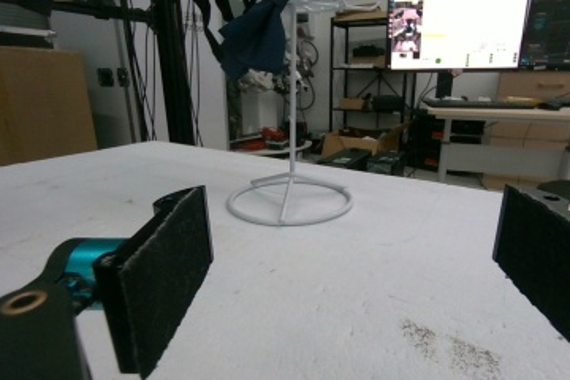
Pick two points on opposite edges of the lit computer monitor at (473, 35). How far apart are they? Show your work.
True span ≈ 58.0 cm
Edges: (388, 35), (521, 35)
Span in the image = 521 - 388 = 133 px
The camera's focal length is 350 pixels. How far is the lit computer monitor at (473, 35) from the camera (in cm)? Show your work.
Distance from the camera = focal length · true span / span in the image = 350 · 58.0 / 133 = 152.6 cm
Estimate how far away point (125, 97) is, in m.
2.128
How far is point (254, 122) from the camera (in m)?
3.264
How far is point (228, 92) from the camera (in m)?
3.029
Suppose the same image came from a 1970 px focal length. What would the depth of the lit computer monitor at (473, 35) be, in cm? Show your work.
Distance from the camera = focal length · true span / span in the image = 1970 · 58.0 / 133 = 859.1 cm
